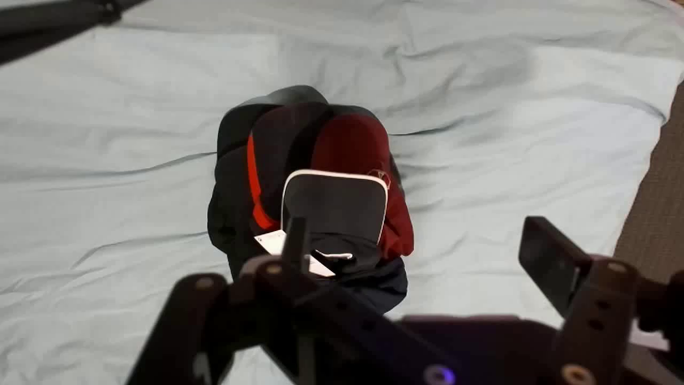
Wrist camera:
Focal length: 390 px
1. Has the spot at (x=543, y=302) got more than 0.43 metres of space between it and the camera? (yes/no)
Yes
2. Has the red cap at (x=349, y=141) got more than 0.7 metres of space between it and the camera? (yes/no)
No
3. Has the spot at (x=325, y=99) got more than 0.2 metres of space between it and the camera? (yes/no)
Yes
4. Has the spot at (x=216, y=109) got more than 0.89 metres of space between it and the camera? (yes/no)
No
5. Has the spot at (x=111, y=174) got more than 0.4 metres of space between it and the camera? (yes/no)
Yes
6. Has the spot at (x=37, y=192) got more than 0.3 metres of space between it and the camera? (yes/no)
Yes
